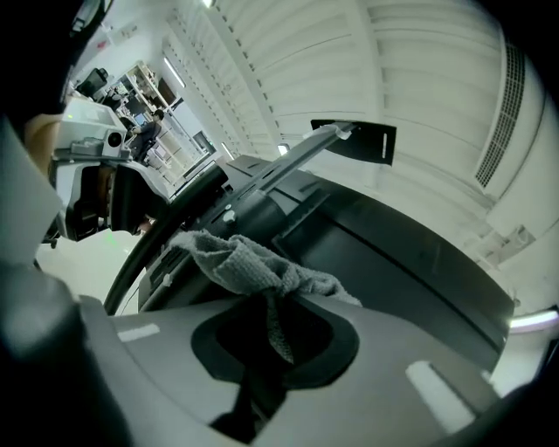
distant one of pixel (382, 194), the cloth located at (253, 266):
Pixel (382, 194)
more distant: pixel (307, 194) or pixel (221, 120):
Pixel (221, 120)
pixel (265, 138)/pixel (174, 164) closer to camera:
Pixel (265, 138)
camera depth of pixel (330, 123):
31.1 centimeters
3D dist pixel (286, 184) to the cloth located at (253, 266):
31.0 centimeters
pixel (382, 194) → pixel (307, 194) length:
169.8 centimeters
